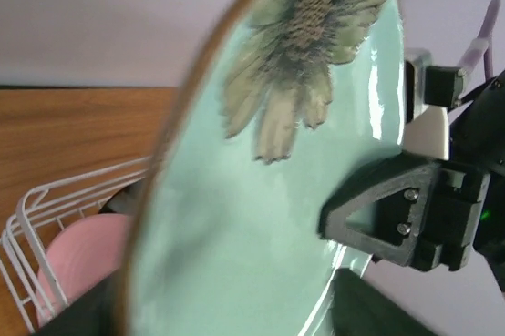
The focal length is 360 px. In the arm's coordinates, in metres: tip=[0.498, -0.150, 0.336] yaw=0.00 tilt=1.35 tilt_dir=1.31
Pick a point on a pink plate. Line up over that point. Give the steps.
Pink plate: pixel (84, 254)
Where the gripper would land: below the picture
Offset right in the picture ≈ 0.058 m
Offset up in the picture ≈ 0.124 m
Picture right, in the arm's axes = (cos(yaw), sin(yaw)) = (cos(0.00), sin(0.00)) = (1.000, 0.000)
Picture up, in the arm's axes = (-sin(yaw), cos(yaw)) = (0.000, 1.000)
Move = offset right × picture right + offset up × picture up = 0.058 × (1.000, 0.000) + 0.124 × (0.000, 1.000) = (0.058, 0.124) m
Target = tip + move = (0.498, -0.150) + (0.058, 0.124) = (0.556, -0.026) m
Distance to move = √(0.058² + 0.124²) = 0.137 m
Lined up already (within 0.02 m)? 0.137 ≥ 0.02, so no
